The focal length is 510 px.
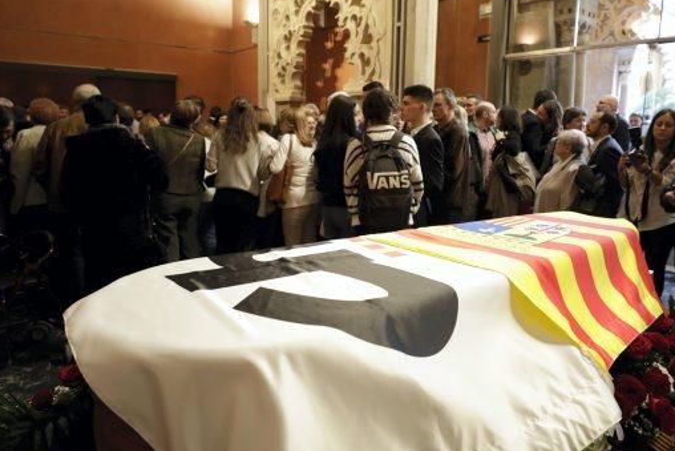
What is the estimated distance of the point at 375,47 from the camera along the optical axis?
6184 millimetres

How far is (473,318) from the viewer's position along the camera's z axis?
1101 mm

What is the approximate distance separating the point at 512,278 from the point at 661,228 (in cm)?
260

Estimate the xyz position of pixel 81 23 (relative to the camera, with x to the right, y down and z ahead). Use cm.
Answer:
(-476, -378, 950)

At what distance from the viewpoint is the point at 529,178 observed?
3.64 m

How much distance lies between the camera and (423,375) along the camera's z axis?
2.91 feet

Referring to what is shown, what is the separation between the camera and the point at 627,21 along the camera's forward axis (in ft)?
17.4

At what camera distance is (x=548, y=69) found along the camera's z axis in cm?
594

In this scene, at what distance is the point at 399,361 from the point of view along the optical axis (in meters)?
0.89

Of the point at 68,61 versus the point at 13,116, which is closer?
the point at 13,116

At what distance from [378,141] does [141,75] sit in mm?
8945

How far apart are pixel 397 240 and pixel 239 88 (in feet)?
34.7

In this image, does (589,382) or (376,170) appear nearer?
(589,382)

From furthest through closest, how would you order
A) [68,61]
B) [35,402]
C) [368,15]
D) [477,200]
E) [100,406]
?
[68,61]
[368,15]
[477,200]
[35,402]
[100,406]

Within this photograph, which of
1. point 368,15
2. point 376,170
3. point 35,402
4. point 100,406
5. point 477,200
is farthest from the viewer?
point 368,15

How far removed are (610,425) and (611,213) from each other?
2.62 m

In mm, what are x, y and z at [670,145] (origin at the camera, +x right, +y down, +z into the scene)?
(2030, -487, 3064)

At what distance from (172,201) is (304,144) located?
105cm

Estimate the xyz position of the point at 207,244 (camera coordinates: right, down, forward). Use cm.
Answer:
(-117, 16, 469)

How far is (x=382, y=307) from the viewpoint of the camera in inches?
39.4

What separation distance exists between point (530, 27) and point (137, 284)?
620 cm

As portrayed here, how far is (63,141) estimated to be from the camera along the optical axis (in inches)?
132

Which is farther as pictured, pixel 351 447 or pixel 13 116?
pixel 13 116
